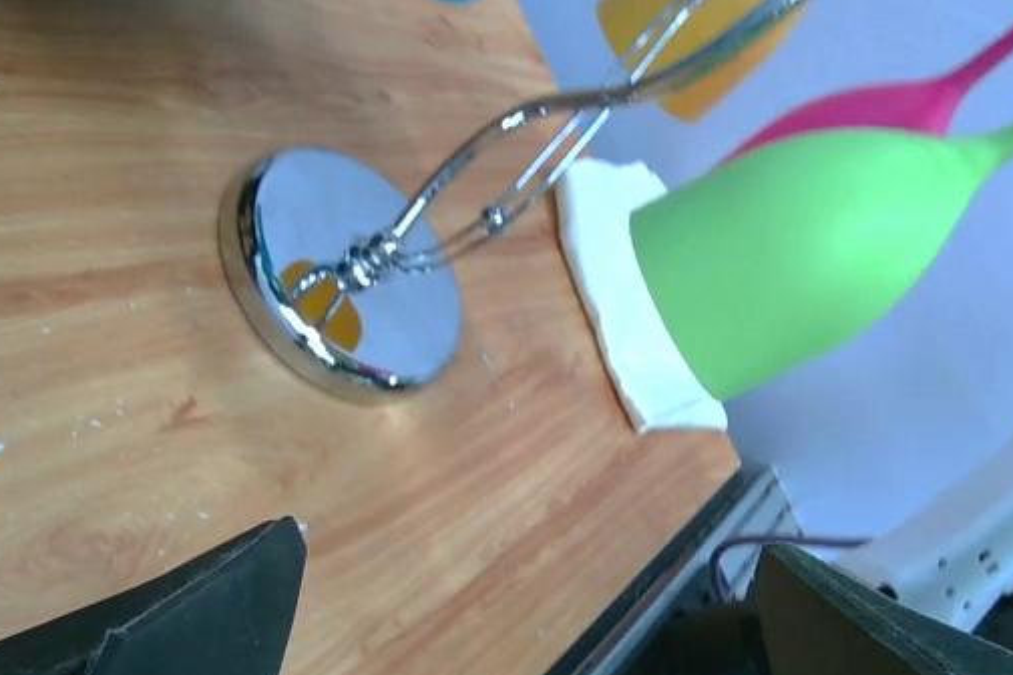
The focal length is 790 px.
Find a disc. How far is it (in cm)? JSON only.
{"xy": [302, 205], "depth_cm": 39.9}
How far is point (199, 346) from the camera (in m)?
0.352
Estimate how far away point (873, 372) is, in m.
0.733
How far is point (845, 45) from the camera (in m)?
0.662
